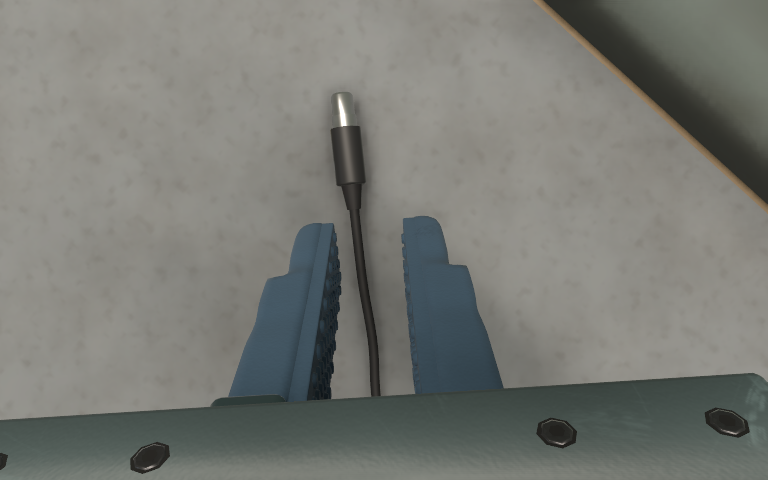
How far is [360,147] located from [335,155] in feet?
0.035

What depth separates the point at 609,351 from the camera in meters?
0.237

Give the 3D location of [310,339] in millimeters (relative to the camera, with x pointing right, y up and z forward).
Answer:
(-15, -20, 111)

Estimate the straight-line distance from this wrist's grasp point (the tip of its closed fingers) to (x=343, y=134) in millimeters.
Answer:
74

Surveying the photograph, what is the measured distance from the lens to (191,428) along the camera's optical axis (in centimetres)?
7.3

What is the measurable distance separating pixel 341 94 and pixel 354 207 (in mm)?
45

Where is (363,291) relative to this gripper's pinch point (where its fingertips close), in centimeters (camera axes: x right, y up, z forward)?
(-0.5, -1.8, 6.7)

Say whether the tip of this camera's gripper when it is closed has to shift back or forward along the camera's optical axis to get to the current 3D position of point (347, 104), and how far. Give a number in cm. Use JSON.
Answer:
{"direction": "forward", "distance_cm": 6.0}

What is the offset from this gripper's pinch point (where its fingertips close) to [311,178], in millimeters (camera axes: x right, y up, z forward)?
(-27, 29, 71)

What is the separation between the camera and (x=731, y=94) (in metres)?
0.220

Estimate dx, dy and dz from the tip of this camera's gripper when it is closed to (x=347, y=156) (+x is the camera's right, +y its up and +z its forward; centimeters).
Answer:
(-1.1, 3.6, 5.8)

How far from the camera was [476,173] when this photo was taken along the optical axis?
0.234 metres

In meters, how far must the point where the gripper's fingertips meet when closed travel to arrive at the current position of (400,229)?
0.073

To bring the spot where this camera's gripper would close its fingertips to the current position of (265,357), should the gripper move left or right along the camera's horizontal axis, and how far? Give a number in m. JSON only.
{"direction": "left", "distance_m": 0.018}

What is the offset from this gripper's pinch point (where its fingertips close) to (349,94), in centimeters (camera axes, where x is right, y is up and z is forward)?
(-1.0, 6.1, 6.0)

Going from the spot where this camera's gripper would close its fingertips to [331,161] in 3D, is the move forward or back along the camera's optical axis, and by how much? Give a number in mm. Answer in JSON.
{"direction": "forward", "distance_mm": 71}

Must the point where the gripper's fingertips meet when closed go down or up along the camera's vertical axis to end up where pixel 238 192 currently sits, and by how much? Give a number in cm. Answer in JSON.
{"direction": "up", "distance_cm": 2.3}

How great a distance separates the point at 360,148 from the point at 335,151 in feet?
0.033

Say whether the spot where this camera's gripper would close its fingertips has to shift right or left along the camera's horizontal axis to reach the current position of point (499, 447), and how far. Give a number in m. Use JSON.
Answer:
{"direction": "right", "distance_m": 0.018}

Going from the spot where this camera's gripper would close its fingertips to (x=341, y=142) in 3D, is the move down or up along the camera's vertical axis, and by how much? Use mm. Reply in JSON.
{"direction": "up", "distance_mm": 42}
